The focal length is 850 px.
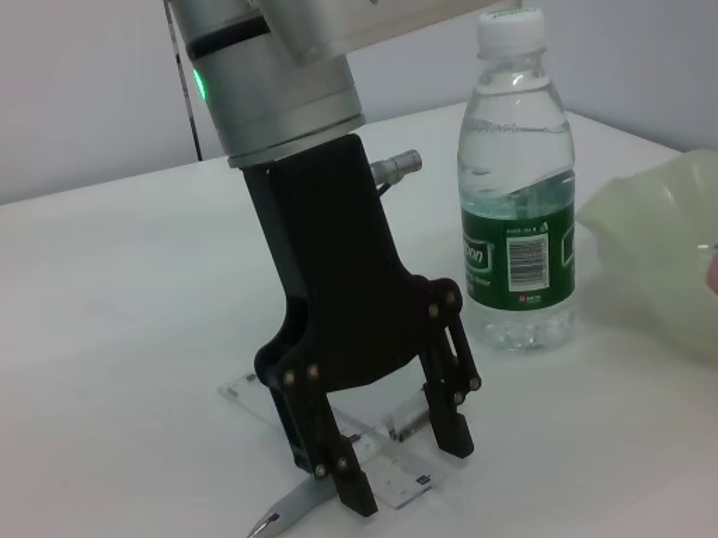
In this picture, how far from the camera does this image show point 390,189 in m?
0.717

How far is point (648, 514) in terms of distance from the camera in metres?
0.346

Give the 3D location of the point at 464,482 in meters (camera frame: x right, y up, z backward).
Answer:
(0.046, -0.094, -0.375)

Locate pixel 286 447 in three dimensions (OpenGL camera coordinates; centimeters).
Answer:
(-3.5, -8.7, -41.2)

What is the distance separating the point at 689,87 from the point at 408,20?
51.0 centimetres

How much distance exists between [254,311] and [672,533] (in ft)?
0.961

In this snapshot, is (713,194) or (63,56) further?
(63,56)

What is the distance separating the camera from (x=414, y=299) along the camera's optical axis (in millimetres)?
322

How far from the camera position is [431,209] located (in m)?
0.667

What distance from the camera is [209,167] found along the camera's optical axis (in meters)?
0.831

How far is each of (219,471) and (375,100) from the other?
1.925ft

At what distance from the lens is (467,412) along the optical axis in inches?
16.56

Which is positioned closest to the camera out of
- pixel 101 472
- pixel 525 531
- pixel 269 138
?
pixel 269 138

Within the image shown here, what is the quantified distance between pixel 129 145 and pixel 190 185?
0.091 m

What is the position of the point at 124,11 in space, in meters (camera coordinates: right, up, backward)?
(-0.216, 0.236, -0.783)

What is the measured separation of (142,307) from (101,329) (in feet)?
0.110

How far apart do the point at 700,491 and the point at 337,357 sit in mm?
166

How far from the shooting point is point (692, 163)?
54.0cm

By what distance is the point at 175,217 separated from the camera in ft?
2.351

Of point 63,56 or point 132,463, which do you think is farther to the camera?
point 63,56

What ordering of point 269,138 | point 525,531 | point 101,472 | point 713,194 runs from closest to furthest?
point 269,138, point 525,531, point 101,472, point 713,194

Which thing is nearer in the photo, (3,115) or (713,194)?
(713,194)

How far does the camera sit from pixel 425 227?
2.091ft
